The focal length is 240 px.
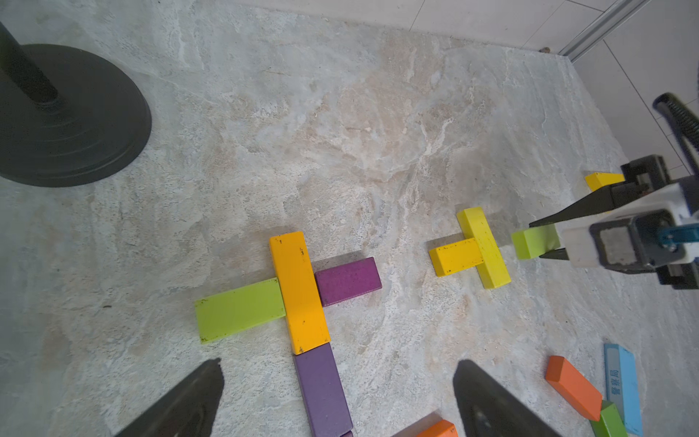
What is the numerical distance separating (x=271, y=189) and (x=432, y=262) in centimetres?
18.0

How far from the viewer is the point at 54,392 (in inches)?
5.76

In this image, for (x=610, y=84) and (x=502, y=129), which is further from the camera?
(x=610, y=84)

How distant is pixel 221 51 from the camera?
0.844 ft

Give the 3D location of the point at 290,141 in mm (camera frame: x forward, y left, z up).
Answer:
(251, 50, 84)

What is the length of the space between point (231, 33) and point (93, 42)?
0.121 metres

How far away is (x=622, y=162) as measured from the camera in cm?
48.5

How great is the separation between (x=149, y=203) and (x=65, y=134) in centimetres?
7.0

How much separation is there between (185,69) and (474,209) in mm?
339

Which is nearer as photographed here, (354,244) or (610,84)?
(354,244)

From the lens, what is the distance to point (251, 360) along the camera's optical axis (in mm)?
184

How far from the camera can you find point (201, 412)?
8.0 centimetres

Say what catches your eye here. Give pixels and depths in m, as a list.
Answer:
- purple block (348,282): 0.212 m

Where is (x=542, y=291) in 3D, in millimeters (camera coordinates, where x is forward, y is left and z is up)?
(304, -253, -73)

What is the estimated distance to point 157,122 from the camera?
21.4 cm

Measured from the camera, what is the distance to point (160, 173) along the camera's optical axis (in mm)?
202

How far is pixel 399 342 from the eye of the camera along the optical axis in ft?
0.737

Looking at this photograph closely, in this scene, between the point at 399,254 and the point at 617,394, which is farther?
the point at 617,394
